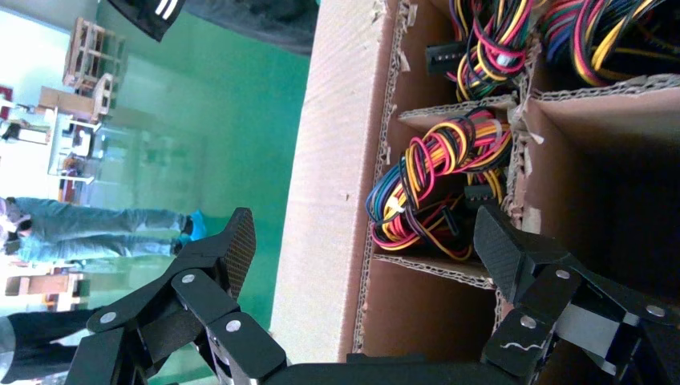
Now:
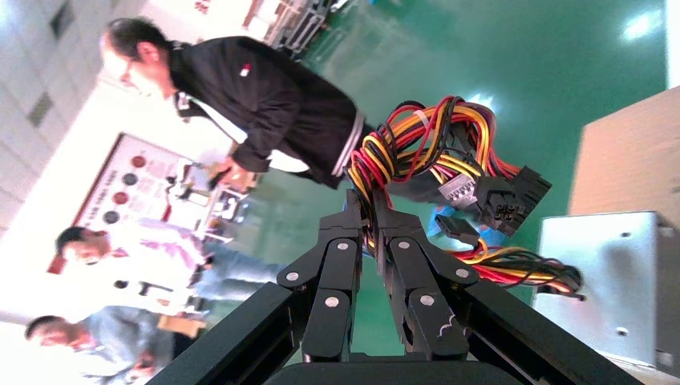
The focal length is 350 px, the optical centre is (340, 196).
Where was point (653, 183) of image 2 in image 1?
[359, 17]
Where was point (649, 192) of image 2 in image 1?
[356, 32]
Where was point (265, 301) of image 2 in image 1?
on the gripper
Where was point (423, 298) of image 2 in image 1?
on the gripper
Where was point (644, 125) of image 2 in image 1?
out of view
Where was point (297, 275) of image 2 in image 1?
on the gripper
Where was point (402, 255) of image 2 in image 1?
on the gripper
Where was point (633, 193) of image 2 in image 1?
[346, 37]
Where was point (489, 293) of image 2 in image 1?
on the gripper
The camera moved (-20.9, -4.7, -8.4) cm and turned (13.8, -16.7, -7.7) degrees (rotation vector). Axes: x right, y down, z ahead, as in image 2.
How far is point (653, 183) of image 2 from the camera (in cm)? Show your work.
In image 1: (359, 17)
Lens distortion: small
With the camera's turn undone = (359, 17) rotated by (-13.8, 16.7, 7.7) degrees = (478, 116)
Disparity in x = 478 − 653 = -175 px
Pixels from centre = 478 − 340 = 138 px
Depth = (focal length × move right − pixels from centre × move ahead) / disparity = (350 × (-20.9) − 138 × (-8.4)) / (-175) = (-7315 − (-1159.2)) / (-175) = -6155.8 / (-175) = 35.2 cm
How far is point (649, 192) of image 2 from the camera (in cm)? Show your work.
In image 1: (356, 32)
Lens distortion: small
With the camera's turn undone = (356, 32) rotated by (-13.8, 16.7, 7.7) degrees = (474, 130)
Disparity in x = 474 − 649 = -175 px
Pixels from centre = 474 − 340 = 134 px
Depth = (focal length × move right − pixels from centre × move ahead) / disparity = (350 × (-20.9) − 134 × (-8.4)) / (-175) = (-7315 − (-1125.6)) / (-175) = -6189.4 / (-175) = 35.4 cm
